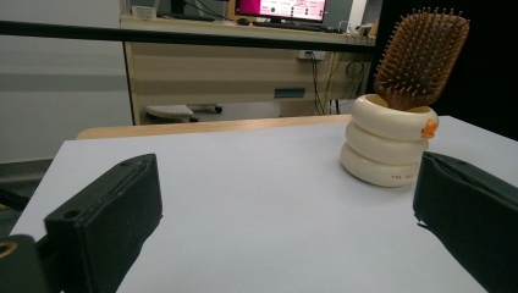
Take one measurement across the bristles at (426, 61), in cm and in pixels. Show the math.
True size ≈ 8.5 cm
Edge pixels: (387, 43), (450, 72)
Size in pixels = √((450 − 387)² + (72 − 43)²) = 69 px
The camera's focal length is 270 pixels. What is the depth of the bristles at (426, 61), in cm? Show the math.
Depth = focal length × true size / size in pixels = 270 × 8.5 / 69 = 33.3 cm
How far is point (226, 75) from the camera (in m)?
1.47
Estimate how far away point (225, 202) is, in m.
0.28
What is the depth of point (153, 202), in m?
0.08
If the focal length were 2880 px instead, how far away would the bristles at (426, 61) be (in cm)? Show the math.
Depth = focal length × true size / size in pixels = 2880 × 8.5 / 69 = 354.8 cm
